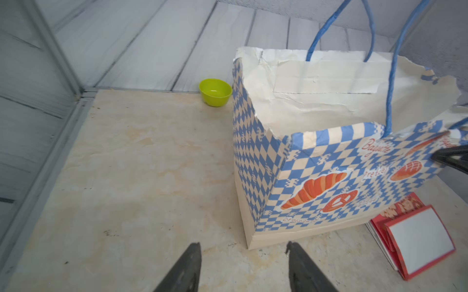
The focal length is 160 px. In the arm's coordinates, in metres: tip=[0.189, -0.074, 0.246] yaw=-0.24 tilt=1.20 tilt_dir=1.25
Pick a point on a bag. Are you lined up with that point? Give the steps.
Bag: pixel (329, 164)
Spot straight below the gripper: (211, 288)
Gap right in the picture ≈ 0.077 m
Gap up in the picture ≈ 0.063 m
Picture right, in the arm's axes = (cos(yaw), sin(yaw)) = (cos(-0.24), sin(-0.24)) = (0.971, -0.238)
Picture up, in the arm's axes = (-sin(yaw), cos(yaw)) = (0.238, 0.971)
Move = gap right × picture right + gap up × picture up = 0.077 × (0.971, -0.238) + 0.063 × (0.238, 0.971) = (0.090, 0.043) m
Goal = tip + move = (0.189, -0.074) + (0.090, 0.043) = (0.279, -0.031) m
Length of the move = √(0.090² + 0.043²) = 0.100 m
Lined up (within 0.02 m)? 0.100 ≥ 0.02, so no
